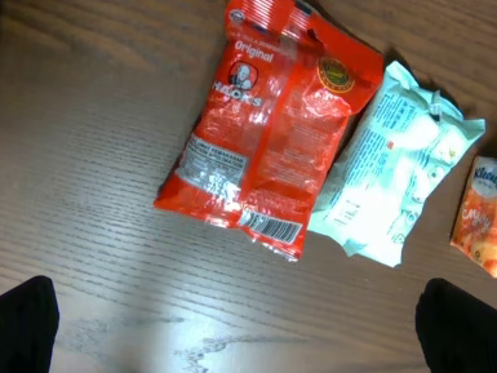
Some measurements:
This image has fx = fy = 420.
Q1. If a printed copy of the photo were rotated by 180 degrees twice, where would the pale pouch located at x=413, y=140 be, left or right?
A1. Right.

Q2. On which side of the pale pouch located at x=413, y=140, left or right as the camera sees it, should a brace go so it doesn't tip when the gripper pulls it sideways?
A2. Left.

